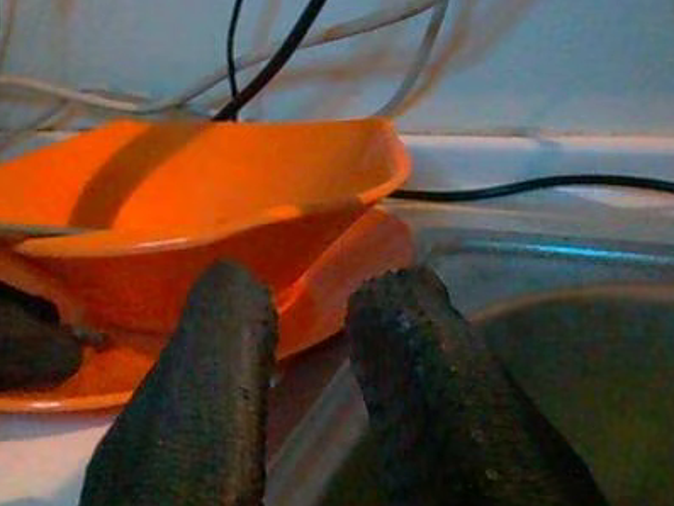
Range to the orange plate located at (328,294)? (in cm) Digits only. 26.8
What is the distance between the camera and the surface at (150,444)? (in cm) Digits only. 6.5
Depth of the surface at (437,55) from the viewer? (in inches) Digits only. 15.2
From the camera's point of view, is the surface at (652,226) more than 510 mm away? No.
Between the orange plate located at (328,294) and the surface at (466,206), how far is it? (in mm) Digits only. 149
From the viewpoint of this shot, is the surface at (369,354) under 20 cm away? Yes.
